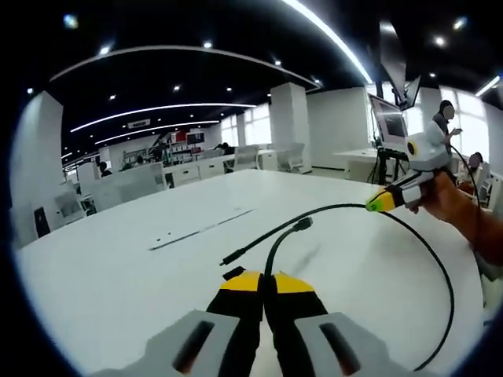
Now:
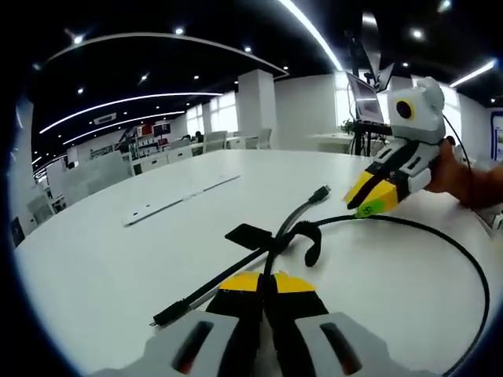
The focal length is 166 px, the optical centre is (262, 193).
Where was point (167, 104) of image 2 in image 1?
[201, 113]
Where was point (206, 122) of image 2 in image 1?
[240, 132]
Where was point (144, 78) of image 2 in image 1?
[177, 88]
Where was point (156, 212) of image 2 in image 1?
[175, 240]
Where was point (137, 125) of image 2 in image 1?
[171, 131]
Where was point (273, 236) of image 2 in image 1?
hidden
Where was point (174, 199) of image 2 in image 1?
[193, 229]
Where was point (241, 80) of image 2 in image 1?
[274, 93]
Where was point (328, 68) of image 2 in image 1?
[359, 81]
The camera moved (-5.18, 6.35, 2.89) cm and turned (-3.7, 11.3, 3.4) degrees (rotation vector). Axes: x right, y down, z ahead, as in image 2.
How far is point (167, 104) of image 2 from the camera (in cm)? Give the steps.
In image 1: (201, 113)
Lens distortion: too large to triangulate
Depth ~ 515.4 cm
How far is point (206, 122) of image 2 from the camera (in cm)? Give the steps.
In image 1: (240, 132)
Lens distortion: too large to triangulate
Depth ~ 605.2 cm
